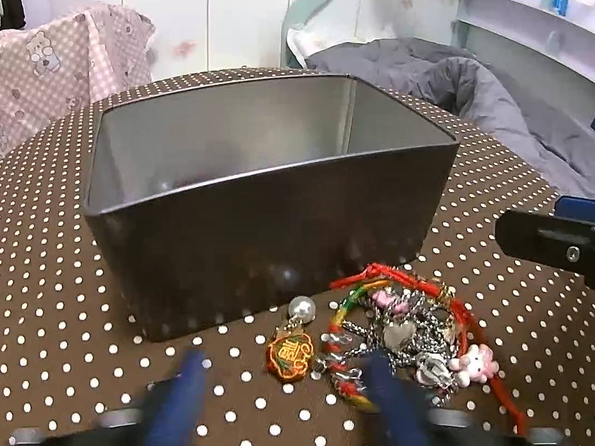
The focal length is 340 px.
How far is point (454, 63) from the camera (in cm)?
83.9
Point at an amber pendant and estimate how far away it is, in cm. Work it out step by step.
Position in the image: (288, 353)
Opposite edges: (266, 359), (313, 355)
Size in the image = sqrt((313 - 266)**2 + (359 - 355)**2) = 47 px
Actual size ~ 1.7 cm
Depth = focal length * actual size / size in the image = 340 * 1.7 / 47 = 12.3 cm
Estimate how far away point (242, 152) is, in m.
0.186
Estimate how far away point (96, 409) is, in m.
0.105
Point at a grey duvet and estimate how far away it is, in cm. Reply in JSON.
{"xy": [498, 97], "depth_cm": 71.9}
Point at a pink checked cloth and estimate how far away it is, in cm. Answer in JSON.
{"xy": [97, 42], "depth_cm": 61.2}
